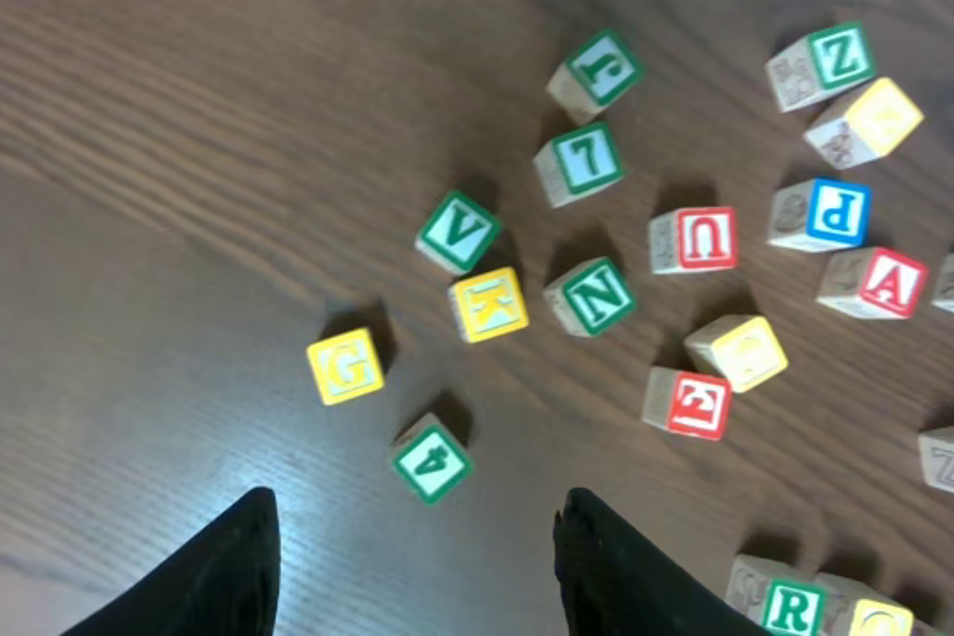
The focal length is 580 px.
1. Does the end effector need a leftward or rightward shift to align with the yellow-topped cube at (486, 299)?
Right
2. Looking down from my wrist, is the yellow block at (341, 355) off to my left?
Yes
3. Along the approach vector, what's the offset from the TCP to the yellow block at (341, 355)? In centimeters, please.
About 16.7 centimeters
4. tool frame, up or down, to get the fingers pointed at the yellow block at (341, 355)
Down
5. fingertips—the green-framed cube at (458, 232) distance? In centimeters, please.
About 19.7 centimeters
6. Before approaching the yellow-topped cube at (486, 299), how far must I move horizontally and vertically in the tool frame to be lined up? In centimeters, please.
3.5 centimeters right, then 4.1 centimeters down
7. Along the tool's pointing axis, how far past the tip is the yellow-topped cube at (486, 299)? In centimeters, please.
About 18.2 centimeters
